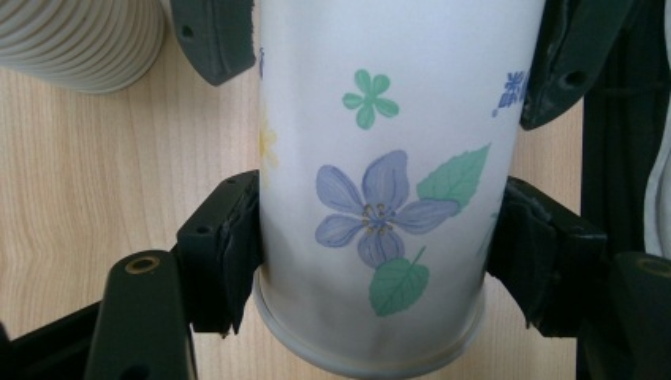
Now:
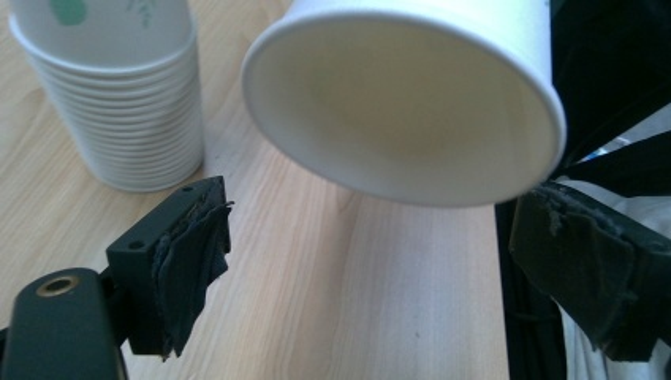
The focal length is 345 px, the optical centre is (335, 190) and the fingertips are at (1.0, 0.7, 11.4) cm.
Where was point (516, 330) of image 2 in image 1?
[600, 107]
